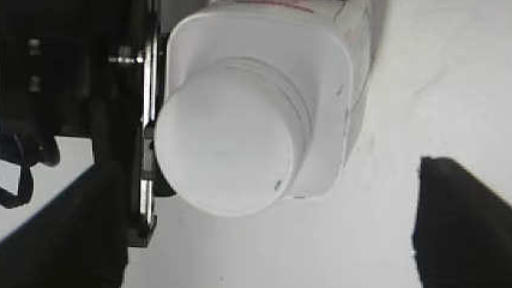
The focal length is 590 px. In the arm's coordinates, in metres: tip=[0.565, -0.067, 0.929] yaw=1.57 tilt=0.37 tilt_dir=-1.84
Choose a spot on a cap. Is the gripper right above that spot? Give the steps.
Cap: pixel (230, 136)
Where the gripper would land: (339, 105)
Offset right in the image ≈ -0.023 m
Offset up in the image ≈ -0.001 m
Image right, in the arm's axes = (cos(yaw), sin(yaw)) = (cos(1.57), sin(1.57)) = (0.001, 1.000)
Image up, in the arm's axes = (-sin(yaw), cos(yaw)) = (-1.000, 0.001)
Move = offset right * image right + offset up * image up = -0.023 * (0.001, 1.000) + (-0.001) * (-1.000, 0.001) = (0.001, -0.023) m
New position = tip + move = (0.565, -0.067) + (0.001, -0.023) = (0.566, -0.090) m
Length of the move = sqrt(0.001^2 + (-0.023)^2) = 0.023 m
Lined up (within 0.02 m)? 0.023 >= 0.02, so no
